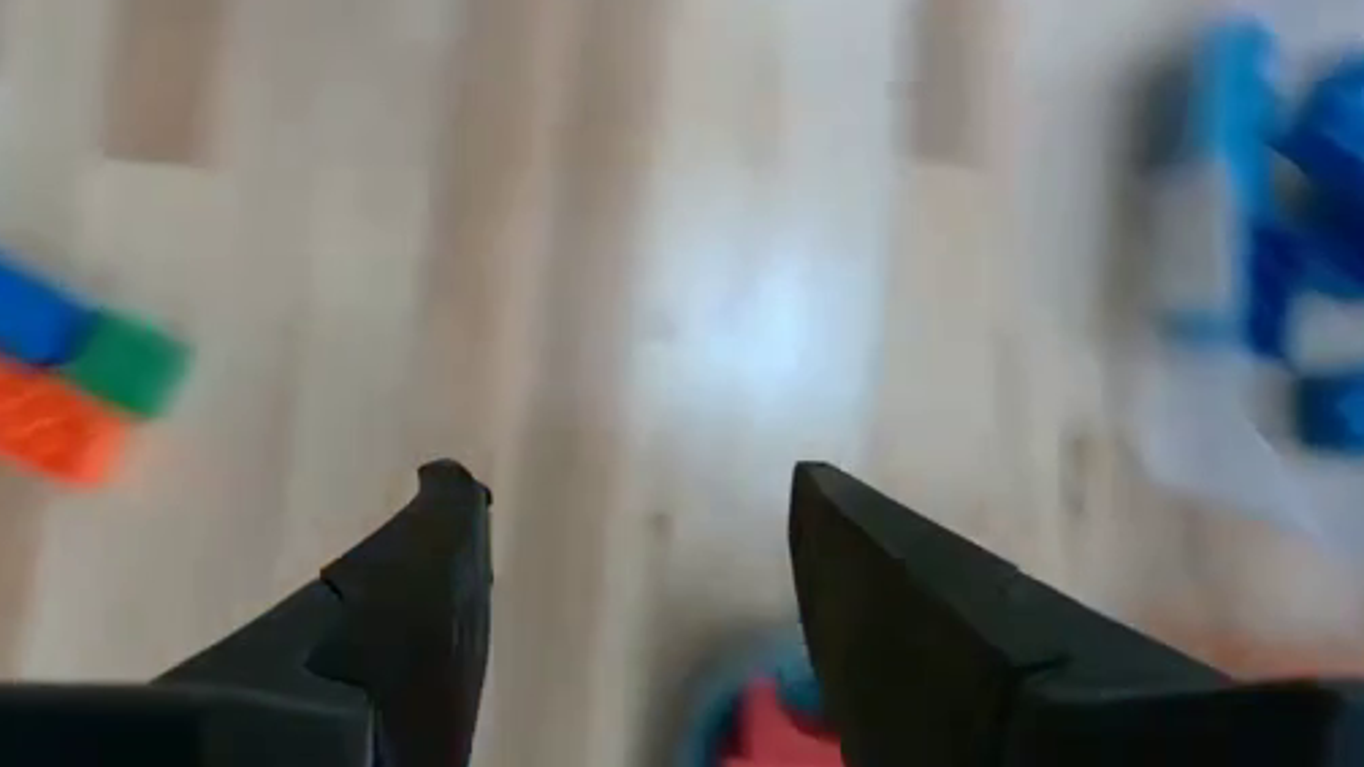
estimated width of the green block at 131,364: 3.6 centimetres.
